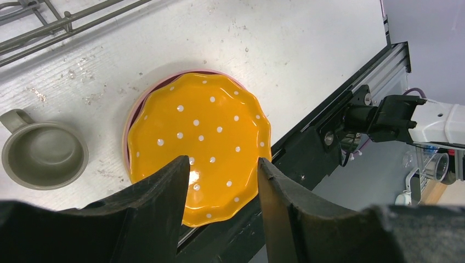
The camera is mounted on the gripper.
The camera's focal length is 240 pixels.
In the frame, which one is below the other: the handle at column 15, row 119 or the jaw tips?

The jaw tips.

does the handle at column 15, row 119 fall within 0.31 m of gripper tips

Yep.

